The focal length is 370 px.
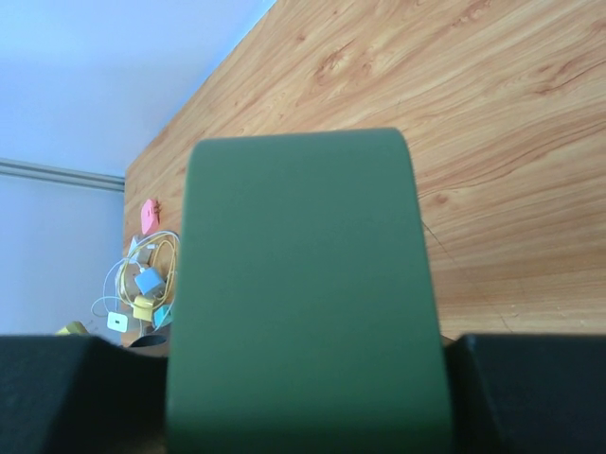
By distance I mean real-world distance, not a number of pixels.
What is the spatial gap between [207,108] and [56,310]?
0.615m

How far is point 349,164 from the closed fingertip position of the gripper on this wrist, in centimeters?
10.3

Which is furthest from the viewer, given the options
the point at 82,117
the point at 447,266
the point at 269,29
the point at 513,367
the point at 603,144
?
the point at 82,117

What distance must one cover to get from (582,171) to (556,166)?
0.014 m

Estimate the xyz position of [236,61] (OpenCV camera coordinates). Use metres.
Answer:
(-0.095, -0.249, 0.556)

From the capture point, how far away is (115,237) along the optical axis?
0.969m

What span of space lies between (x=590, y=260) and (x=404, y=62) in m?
0.211

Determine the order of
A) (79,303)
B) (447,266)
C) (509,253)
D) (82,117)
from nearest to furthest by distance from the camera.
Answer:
(509,253), (447,266), (82,117), (79,303)

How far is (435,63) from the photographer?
297 mm

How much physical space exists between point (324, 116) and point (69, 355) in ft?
1.263

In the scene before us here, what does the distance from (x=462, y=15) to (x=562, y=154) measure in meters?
0.138

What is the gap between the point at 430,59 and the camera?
30.0cm

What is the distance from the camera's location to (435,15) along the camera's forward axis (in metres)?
0.300

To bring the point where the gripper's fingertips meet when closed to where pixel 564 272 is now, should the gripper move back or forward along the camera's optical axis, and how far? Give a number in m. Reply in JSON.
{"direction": "forward", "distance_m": 0.067}

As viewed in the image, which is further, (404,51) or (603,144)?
(404,51)

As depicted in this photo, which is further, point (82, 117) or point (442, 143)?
point (82, 117)

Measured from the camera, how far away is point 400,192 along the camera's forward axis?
48 mm

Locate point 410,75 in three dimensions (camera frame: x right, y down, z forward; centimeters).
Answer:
(9.6, -12.9, 31.3)

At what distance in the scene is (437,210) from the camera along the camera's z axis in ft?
0.927

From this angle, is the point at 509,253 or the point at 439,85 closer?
the point at 509,253

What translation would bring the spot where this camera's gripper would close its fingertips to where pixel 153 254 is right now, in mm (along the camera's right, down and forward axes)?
(-291, 39, 589)

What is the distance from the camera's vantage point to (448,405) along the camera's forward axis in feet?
0.099

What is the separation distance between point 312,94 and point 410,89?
131 millimetres

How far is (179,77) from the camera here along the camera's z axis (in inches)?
24.99

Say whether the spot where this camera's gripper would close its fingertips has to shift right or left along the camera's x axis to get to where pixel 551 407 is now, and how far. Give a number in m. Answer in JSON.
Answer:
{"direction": "right", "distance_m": 0.022}

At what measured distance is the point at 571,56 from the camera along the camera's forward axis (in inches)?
8.83

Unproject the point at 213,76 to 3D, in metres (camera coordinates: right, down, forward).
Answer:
(-0.144, -0.251, 0.614)
